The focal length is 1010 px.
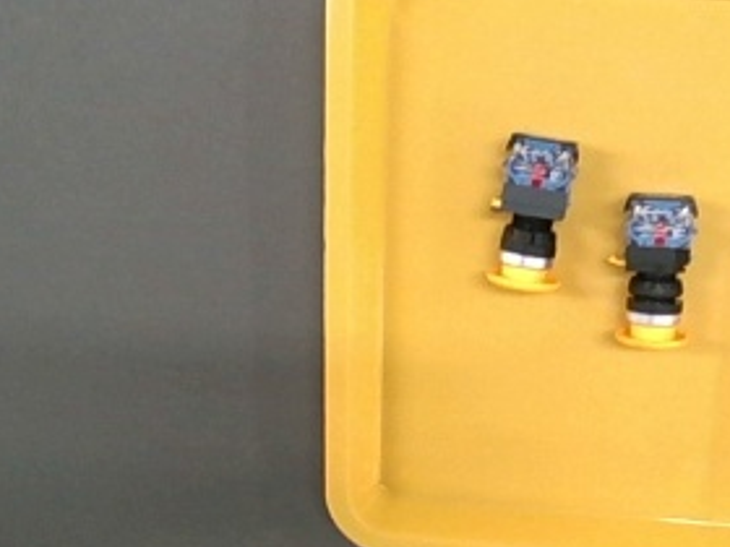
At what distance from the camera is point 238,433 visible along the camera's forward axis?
604mm

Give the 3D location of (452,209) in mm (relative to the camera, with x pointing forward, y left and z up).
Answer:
(545, -48, 34)

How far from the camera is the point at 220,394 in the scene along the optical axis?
601 mm

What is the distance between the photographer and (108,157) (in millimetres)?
589

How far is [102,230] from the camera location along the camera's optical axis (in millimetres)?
599

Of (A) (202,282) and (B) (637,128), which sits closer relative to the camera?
(B) (637,128)

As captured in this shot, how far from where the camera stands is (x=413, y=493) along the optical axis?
22.98 inches

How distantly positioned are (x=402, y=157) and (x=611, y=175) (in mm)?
111

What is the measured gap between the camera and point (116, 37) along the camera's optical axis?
0.574 meters

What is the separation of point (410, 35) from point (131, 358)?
247 mm

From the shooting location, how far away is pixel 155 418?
2.017ft

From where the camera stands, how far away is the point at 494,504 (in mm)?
573

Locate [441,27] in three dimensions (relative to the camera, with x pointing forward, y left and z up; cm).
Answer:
(52.8, -4.1, 12.7)

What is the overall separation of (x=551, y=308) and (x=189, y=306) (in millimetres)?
206

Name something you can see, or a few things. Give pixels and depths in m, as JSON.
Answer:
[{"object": "tray", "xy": [410, 436], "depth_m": 0.577}]

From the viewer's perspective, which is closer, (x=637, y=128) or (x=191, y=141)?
(x=637, y=128)

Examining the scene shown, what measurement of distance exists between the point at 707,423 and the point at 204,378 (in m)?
0.288

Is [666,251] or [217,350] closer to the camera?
[666,251]
